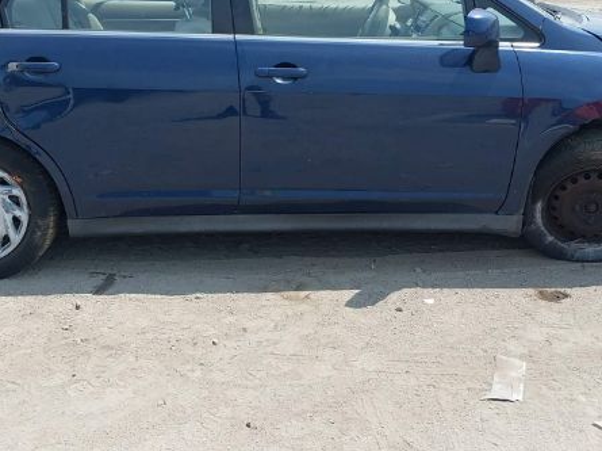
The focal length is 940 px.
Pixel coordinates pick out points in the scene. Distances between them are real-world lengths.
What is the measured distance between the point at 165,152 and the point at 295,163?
62cm

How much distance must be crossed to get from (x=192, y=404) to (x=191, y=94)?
1.50 metres

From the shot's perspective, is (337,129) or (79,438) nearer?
(79,438)

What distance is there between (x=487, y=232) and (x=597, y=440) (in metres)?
1.60

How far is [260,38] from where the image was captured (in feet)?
14.3

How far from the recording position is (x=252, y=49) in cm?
435

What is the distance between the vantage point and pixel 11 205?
4.51 m

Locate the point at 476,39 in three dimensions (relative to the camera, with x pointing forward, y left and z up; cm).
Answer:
(429, -81, 85)

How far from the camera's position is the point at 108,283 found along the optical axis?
4.62 m

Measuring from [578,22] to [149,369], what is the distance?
2899 millimetres

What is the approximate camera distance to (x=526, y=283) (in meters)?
4.62

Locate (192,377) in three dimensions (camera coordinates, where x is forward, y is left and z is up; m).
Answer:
(3.74, 0.43, -0.59)

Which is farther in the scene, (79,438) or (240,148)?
(240,148)

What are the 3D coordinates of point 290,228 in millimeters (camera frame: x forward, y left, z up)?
(4658, 54, -12)

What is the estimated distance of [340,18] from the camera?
446cm

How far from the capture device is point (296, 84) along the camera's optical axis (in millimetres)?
4343

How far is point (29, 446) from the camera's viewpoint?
10.8 feet

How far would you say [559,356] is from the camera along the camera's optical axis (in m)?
3.92

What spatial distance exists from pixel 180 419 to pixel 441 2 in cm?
234

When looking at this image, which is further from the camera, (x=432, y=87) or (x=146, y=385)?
(x=432, y=87)

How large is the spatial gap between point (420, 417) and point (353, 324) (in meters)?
0.80
